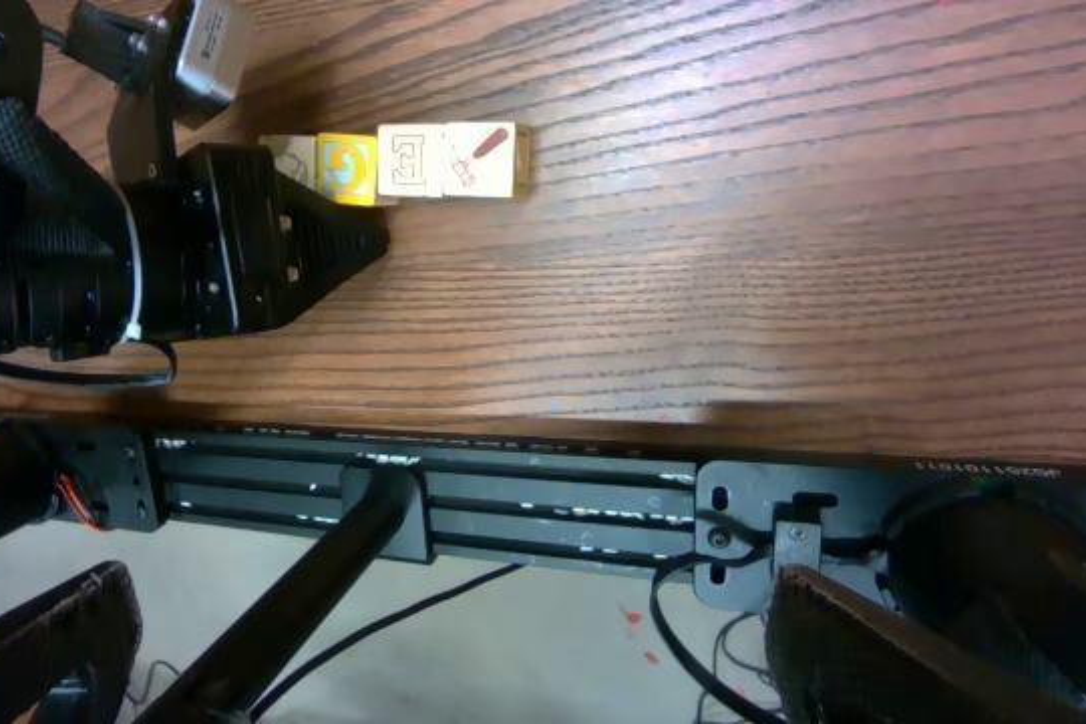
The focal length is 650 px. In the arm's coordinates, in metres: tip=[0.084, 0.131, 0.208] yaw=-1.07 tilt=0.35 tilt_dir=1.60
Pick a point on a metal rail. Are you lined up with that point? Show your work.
Metal rail: pixel (560, 501)
Spot straight below the gripper: (602, 313)
Error right in the picture: about -0.011 m
Error up in the picture: about -0.087 m
Picture right, in the arm's axes = (cos(yaw), sin(yaw)) = (cos(-1.07), sin(-1.07)) = (0.480, -0.877)
Picture up, in the arm's axes = (-sin(yaw), cos(yaw)) = (0.877, 0.480)
Move = error right * picture right + error up * picture up = -0.011 * (0.480, -0.877) + (-0.087) * (0.877, 0.480) = (-0.082, -0.032) m
Target = tip + move = (0.084, 0.131) + (-0.082, -0.032) = (0.002, 0.099) m
Distance to move = sqrt((-0.082)^2 + (-0.032)^2) = 0.088 m
Lined up (within 0.02 m)? 0.088 >= 0.02, so no
